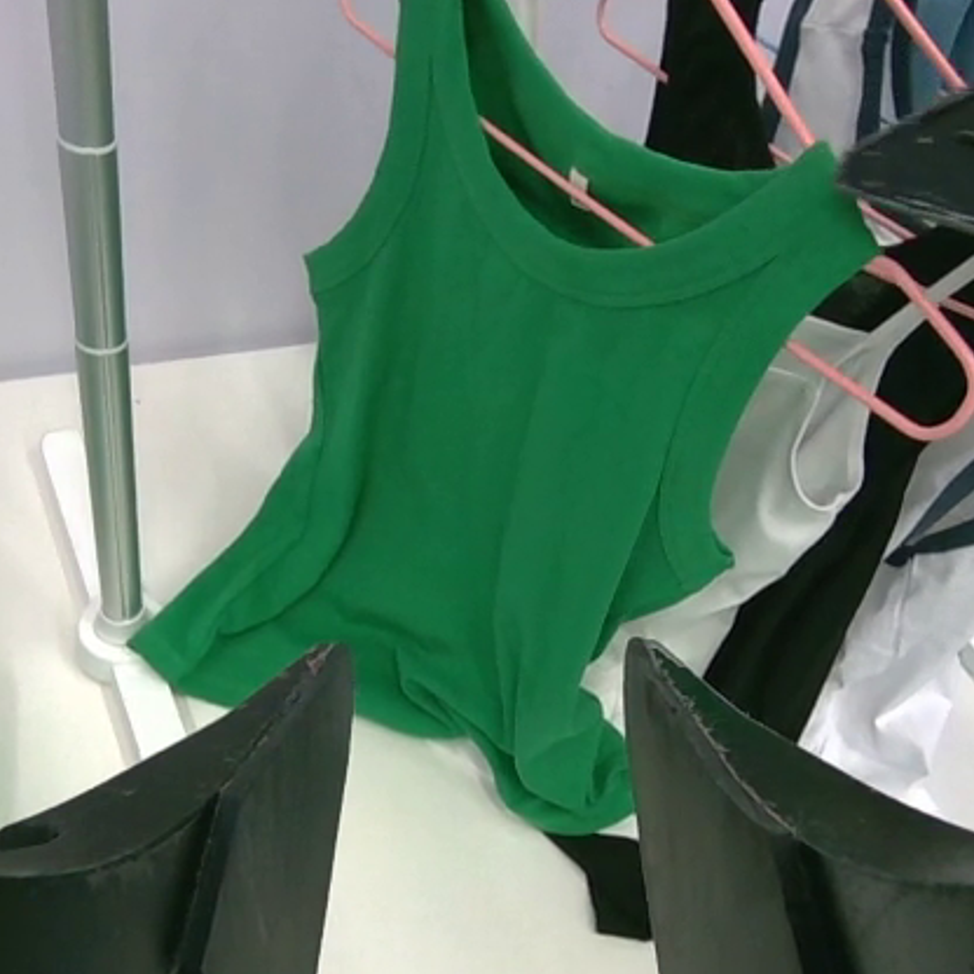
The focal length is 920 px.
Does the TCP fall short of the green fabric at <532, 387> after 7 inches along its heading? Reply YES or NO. YES
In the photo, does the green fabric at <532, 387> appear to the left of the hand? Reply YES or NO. NO
